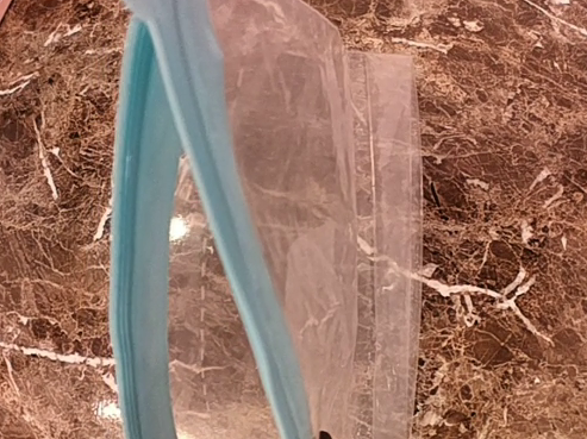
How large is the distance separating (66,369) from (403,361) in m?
0.243

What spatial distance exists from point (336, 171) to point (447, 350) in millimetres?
133

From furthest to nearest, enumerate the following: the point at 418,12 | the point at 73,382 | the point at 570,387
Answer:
the point at 418,12, the point at 73,382, the point at 570,387

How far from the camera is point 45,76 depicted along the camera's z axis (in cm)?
31.3

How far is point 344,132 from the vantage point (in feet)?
0.868

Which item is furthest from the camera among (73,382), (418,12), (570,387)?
(418,12)

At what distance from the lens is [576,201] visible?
24.1 cm

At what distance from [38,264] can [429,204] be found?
11.56 inches

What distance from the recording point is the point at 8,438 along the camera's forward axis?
0.841 feet

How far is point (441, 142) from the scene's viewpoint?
0.260 meters

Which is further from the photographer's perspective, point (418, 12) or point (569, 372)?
point (418, 12)

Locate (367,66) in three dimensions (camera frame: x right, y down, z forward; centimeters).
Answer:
(5.2, -11.1, 27.6)

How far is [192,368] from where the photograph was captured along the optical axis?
0.252m

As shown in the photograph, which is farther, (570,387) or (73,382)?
(73,382)

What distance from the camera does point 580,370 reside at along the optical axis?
0.219m

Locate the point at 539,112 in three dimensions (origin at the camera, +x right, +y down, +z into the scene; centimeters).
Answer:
(18.0, -8.1, 25.5)

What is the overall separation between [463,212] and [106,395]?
279 millimetres

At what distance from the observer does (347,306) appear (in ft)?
0.800

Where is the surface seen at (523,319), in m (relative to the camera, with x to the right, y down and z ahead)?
(0.150, 0.064, 0.232)

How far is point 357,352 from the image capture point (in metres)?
0.241

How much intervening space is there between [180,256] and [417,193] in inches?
6.40

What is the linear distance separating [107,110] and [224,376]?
22.0 cm

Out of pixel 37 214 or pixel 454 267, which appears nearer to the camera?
pixel 454 267
